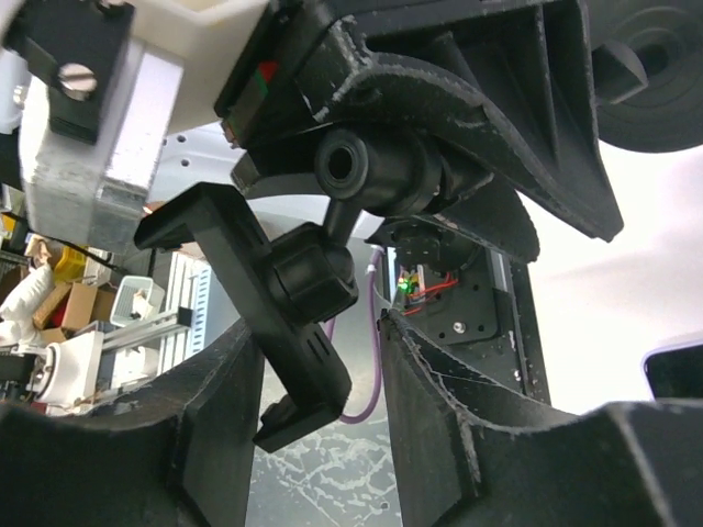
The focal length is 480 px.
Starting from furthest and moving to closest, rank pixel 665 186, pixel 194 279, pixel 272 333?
pixel 194 279 > pixel 665 186 > pixel 272 333

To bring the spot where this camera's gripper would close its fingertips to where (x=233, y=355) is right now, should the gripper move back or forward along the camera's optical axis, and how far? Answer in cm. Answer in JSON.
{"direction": "back", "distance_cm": 4.7}

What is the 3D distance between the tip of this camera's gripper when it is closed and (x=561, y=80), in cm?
10.9

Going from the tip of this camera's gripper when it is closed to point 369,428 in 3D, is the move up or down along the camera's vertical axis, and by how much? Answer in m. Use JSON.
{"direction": "down", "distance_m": 0.153}

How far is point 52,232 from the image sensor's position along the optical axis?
109mm

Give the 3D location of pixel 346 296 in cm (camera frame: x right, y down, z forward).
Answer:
(-0.2, 0.9, 12.8)

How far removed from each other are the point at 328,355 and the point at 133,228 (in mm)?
62

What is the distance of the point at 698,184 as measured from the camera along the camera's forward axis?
14.97 inches

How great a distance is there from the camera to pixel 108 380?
33.21 inches

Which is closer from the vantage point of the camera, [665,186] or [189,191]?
[189,191]

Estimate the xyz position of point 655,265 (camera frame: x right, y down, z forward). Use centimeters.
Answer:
(23.7, 0.1, 38.1)

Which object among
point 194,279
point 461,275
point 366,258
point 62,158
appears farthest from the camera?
point 194,279

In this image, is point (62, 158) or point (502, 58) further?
point (502, 58)

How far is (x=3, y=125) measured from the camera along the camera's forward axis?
26.2 centimetres

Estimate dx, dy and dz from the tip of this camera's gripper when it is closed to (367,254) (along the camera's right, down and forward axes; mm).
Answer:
(27, -28, 415)

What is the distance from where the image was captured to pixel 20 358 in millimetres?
823

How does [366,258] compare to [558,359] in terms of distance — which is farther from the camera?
[366,258]

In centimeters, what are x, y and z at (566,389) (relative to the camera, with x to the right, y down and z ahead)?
(17.4, 10.2, 39.2)

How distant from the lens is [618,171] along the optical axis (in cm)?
42.0

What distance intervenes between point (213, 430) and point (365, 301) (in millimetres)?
472

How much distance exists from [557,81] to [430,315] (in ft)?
1.121

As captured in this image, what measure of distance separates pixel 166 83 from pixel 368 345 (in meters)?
0.444

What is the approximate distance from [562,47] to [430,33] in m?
0.059

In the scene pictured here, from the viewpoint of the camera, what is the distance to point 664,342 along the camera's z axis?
1.187ft

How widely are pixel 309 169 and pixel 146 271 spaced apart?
2.638 meters

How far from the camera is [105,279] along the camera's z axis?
2697mm

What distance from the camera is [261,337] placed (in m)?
0.122
